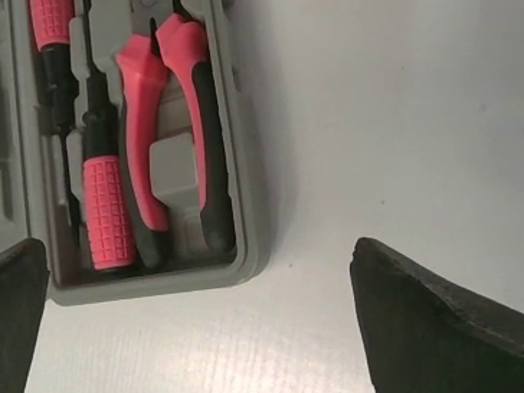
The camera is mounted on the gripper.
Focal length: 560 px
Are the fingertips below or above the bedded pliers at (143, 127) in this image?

Below.

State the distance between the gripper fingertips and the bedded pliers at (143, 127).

About 12.0 centimeters.

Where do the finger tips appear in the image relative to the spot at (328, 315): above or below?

Above.

